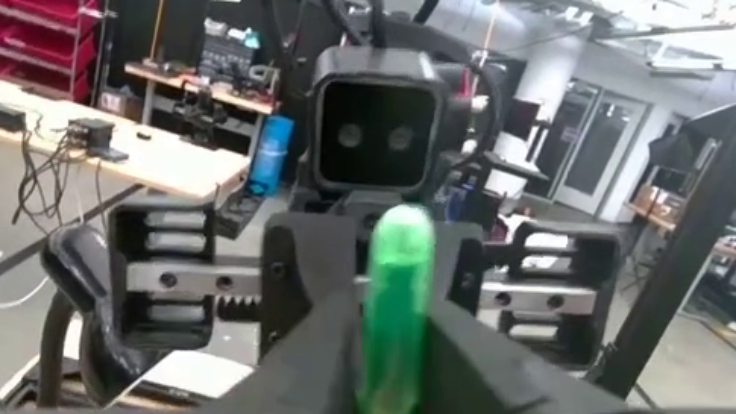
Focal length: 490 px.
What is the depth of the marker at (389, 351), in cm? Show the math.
Actual size ~ 1.1 cm
Endpoints: (362, 349), (422, 355)
Apparent size = sqrt((422 - 362)**2 + (355 - 349)**2) = 60 px
Distance = focal length * actual size / apparent size = 490 * 1.1 / 60 = 9.0 cm
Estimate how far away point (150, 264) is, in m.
0.175
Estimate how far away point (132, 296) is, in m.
0.182
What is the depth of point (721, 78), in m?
4.760
